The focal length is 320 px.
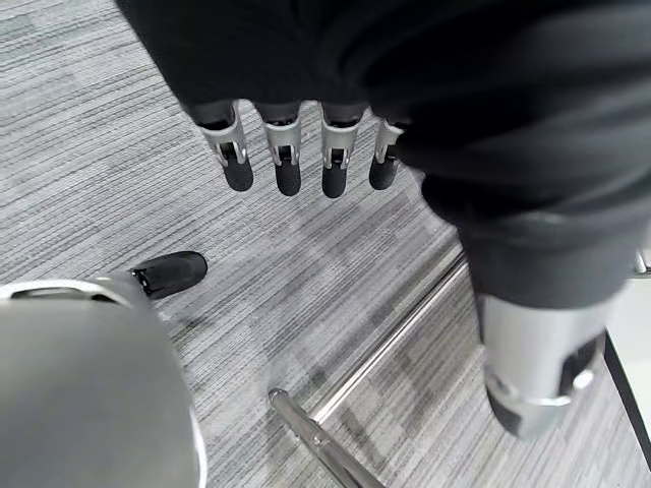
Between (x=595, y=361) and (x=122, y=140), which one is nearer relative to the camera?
(x=595, y=361)

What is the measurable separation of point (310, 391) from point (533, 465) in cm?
81.0

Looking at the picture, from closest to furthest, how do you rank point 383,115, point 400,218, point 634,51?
point 634,51 < point 383,115 < point 400,218

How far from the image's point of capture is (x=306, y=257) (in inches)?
26.46

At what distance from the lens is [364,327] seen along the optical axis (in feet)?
2.39

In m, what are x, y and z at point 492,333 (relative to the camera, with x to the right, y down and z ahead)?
(0.034, 0.015, 0.068)

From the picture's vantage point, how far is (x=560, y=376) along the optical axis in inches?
2.62

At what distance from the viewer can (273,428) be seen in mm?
613

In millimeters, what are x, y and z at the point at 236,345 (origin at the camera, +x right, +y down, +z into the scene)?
(-177, 154, 593)

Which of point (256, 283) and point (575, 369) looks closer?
point (575, 369)

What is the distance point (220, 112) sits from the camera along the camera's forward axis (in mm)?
108

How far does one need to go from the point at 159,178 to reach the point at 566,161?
2.051 feet

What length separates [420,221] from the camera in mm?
837

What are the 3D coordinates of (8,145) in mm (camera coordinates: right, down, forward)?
(-477, -174, 463)

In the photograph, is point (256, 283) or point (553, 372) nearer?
point (553, 372)

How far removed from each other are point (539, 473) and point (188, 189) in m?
1.26

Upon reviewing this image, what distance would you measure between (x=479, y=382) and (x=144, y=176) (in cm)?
94.2

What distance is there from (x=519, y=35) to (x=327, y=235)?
0.67 meters

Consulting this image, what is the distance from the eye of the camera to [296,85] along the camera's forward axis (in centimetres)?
7.4

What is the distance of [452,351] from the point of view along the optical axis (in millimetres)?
847

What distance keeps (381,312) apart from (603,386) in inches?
42.46

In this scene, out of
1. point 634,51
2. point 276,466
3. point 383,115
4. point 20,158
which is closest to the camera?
point 634,51

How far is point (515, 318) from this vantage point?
6.1cm
